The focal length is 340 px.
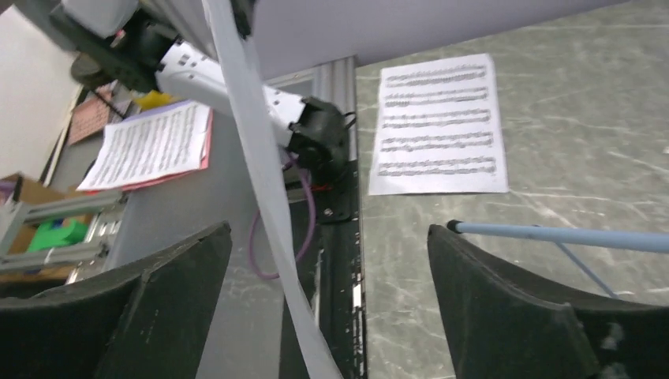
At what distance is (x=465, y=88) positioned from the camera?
0.616 meters

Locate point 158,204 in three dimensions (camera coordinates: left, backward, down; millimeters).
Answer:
(372, -693, 33)

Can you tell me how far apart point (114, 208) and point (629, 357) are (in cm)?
85.1

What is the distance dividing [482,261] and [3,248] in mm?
977

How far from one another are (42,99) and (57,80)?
0.800ft

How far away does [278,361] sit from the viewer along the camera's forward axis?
18.34 inches

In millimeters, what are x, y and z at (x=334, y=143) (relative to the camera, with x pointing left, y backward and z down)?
(10, -493, -64)

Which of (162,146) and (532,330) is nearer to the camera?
(532,330)

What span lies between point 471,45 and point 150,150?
0.728 m

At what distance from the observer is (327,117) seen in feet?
1.615

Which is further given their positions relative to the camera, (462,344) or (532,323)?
(462,344)

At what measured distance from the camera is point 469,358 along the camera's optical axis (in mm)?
101

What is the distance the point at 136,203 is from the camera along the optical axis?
2.342ft

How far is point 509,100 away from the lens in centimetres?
57.7

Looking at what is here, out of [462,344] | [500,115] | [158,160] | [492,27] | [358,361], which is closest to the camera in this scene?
[462,344]

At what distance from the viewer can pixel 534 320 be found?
0.067 metres

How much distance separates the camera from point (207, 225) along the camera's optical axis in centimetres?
62.7

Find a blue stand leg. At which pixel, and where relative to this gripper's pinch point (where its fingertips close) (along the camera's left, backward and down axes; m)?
(552, 235), offset (-0.201, -0.164, 0.025)
